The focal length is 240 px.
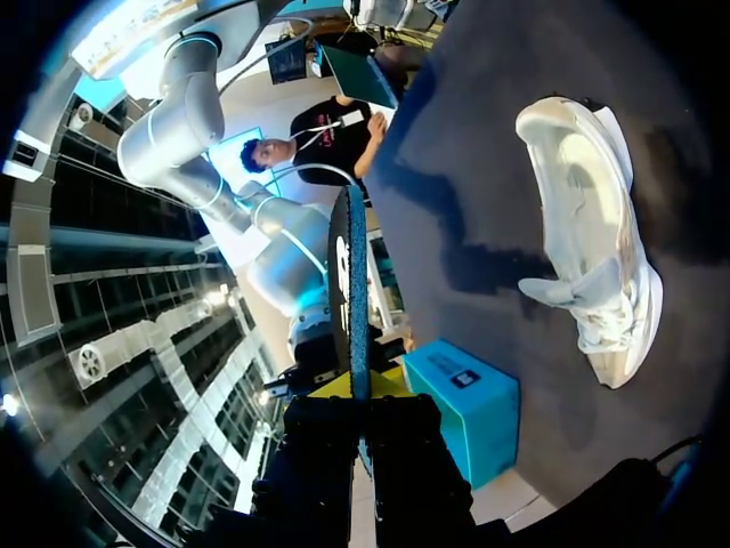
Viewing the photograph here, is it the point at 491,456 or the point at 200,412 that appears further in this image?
the point at 200,412

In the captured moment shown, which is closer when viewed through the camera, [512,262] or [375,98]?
[512,262]

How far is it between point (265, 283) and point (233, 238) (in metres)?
1.72

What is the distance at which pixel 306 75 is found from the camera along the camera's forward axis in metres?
1.82

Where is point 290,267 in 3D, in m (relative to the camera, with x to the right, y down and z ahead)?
(-0.107, -0.017, 0.343)

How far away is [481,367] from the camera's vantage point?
48.2 cm

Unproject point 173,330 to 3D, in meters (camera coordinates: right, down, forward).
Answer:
(-3.799, 1.024, 3.668)

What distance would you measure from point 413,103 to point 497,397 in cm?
62.5

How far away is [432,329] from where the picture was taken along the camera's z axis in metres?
0.78

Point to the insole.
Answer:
[355,287]

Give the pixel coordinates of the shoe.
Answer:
[582,218]

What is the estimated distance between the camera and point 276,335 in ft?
7.86

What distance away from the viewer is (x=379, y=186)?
0.83 metres

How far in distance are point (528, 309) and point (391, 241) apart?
639 mm

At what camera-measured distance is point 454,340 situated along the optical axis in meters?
0.64

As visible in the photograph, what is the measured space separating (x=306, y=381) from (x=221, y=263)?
6.68 metres

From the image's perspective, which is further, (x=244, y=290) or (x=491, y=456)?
(x=244, y=290)

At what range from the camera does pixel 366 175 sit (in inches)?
36.31

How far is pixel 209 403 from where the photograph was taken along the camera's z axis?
3884 mm
